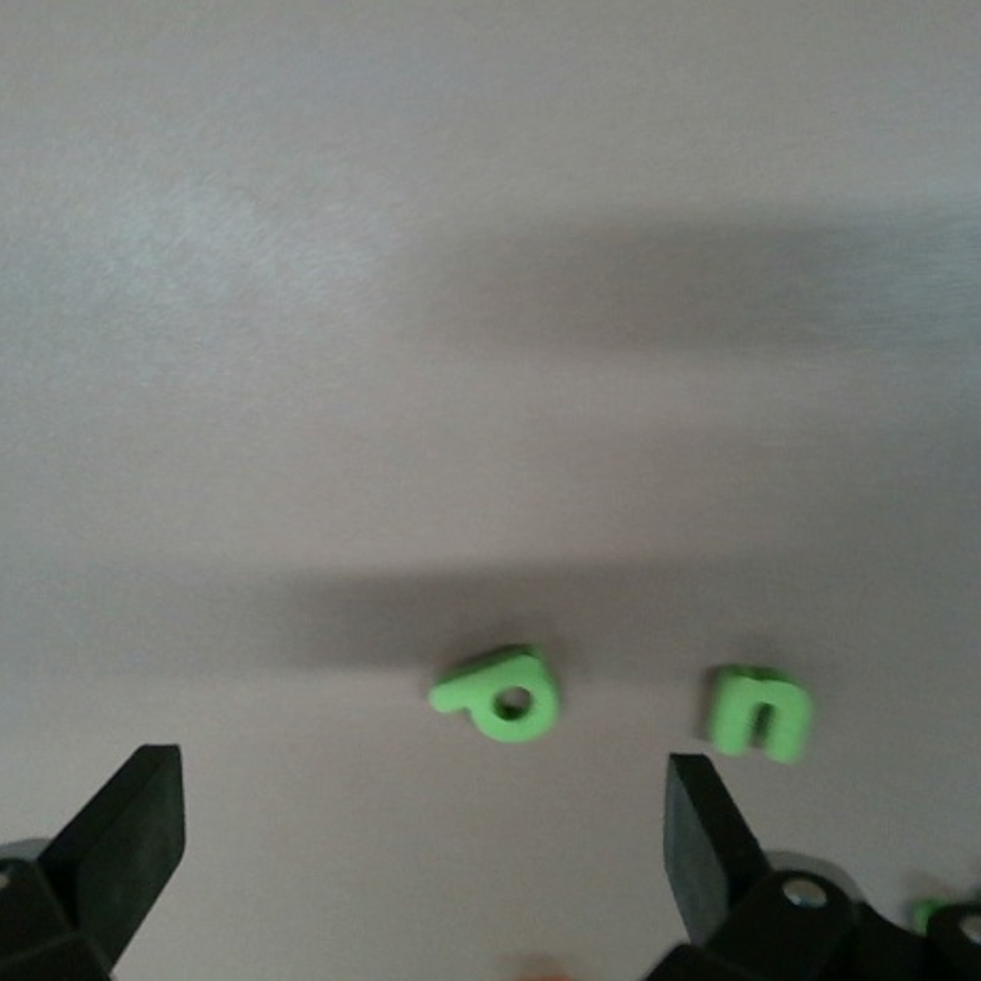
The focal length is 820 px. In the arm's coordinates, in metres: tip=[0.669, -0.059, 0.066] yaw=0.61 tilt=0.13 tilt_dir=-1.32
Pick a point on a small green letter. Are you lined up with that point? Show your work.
Small green letter: at (505, 689)
Going straight down, the gripper lands at: (451, 650)
Error right in the image ≈ 0.016 m
Error up in the image ≈ -0.011 m
Image right, in the arm's axes = (cos(yaw), sin(yaw)) = (cos(0.61), sin(0.61)) = (0.820, 0.573)
Image up, in the arm's axes = (-sin(yaw), cos(yaw)) = (-0.573, 0.820)
Move = error right * image right + error up * image up = 0.016 * (0.820, 0.573) + (-0.011) * (-0.573, 0.820) = (0.019, 0.000) m
Target = tip + move = (0.669, -0.059) + (0.019, 0.000) = (0.688, -0.059) m
Length of the move = sqrt(0.019^2 + 0.000^2) = 0.019 m
Lined up (within 0.02 m)? 0.019 < 0.02, so yes
